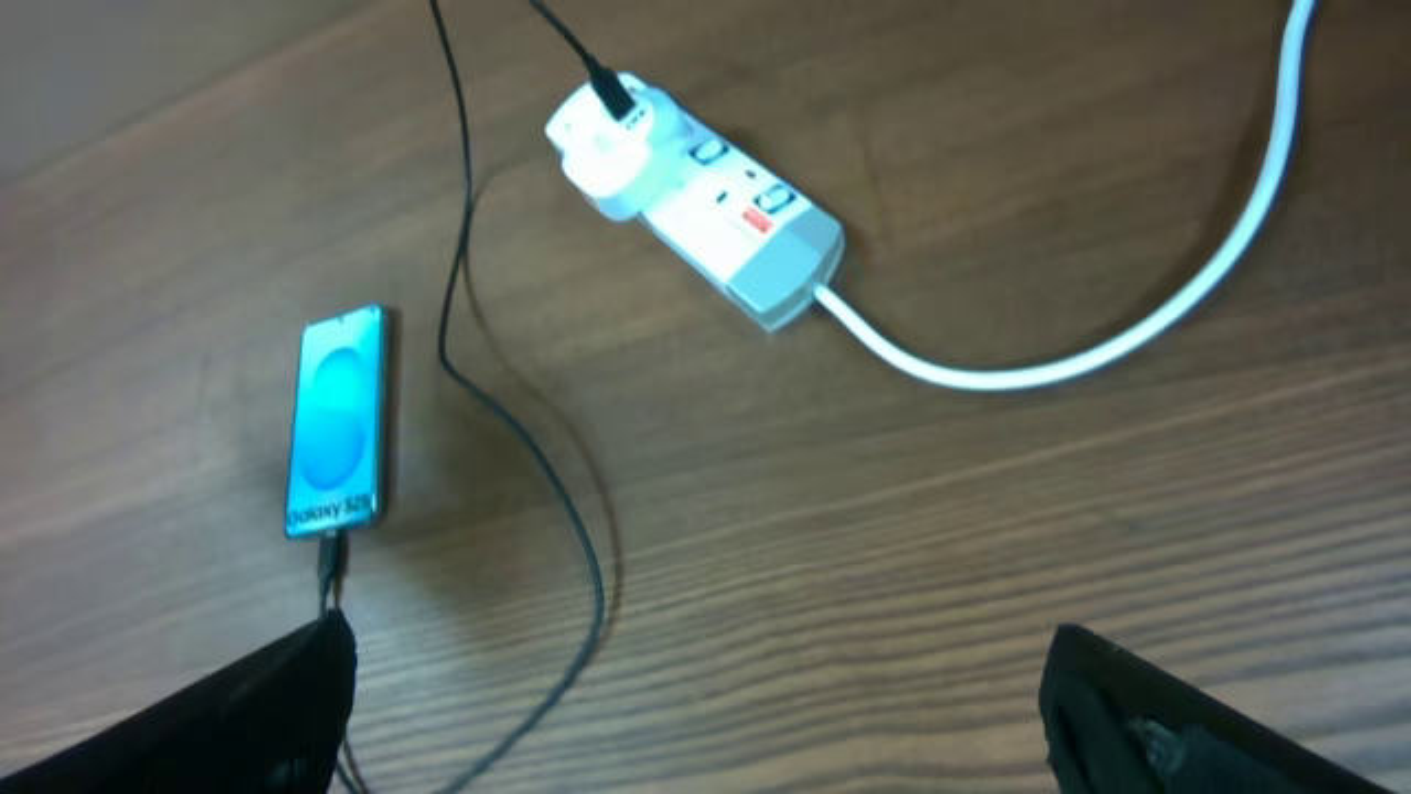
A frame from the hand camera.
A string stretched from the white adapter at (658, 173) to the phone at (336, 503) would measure 27.1 cm.
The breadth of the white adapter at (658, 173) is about 6.9 cm.
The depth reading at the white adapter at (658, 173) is 39.0 cm.
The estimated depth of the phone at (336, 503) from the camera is 42.5 cm.
